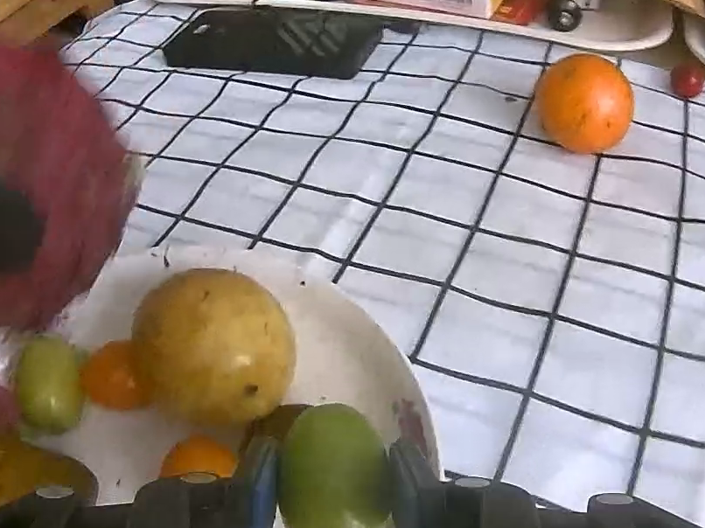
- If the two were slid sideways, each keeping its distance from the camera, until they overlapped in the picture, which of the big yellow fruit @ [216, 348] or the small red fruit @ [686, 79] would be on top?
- The big yellow fruit
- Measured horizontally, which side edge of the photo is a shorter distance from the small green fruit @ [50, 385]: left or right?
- Left
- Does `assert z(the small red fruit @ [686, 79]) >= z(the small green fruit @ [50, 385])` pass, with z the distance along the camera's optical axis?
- Yes
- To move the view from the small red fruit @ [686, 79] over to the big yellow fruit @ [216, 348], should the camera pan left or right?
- Left
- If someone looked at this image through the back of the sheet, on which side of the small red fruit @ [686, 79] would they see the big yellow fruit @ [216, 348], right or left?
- Right
